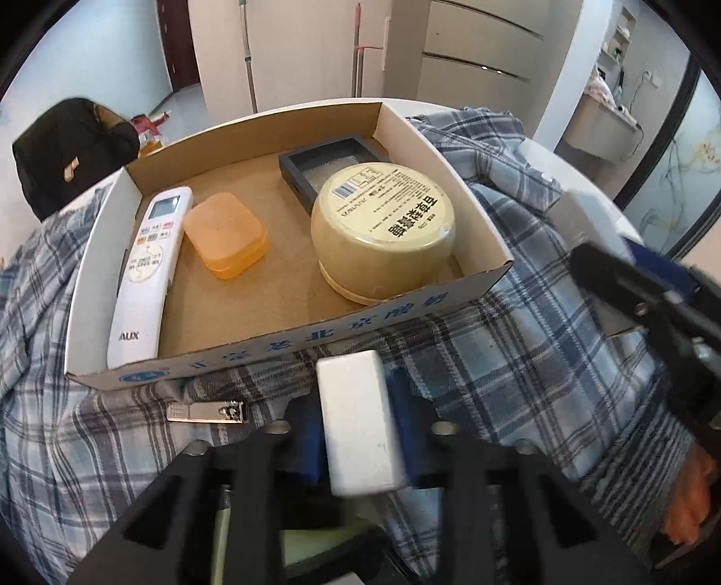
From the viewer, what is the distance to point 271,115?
0.176 metres

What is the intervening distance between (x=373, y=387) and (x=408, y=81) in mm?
1235

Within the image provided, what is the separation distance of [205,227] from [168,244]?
0.094 feet

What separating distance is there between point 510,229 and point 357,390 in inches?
6.78

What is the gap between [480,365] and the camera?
138 mm

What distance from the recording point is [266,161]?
0.658 ft

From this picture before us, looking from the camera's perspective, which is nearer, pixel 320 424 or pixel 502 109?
pixel 320 424

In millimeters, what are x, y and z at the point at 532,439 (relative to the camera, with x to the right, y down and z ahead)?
(95, 75, 118)

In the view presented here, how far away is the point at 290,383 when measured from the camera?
12.3cm

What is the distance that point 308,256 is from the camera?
16.2cm

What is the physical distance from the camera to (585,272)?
83 mm

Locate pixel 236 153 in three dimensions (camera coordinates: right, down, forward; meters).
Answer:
(-0.104, -0.128, 0.192)

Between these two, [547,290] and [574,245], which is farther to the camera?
[547,290]

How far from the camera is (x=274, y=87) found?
3.333 feet

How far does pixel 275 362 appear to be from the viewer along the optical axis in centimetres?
12.5

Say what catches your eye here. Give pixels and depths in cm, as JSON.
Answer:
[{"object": "tray", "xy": [293, 342], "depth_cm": 11.5}, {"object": "white block", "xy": [358, 423], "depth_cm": 8.2}]

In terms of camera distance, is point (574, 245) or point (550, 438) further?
point (550, 438)

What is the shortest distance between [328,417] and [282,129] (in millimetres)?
217
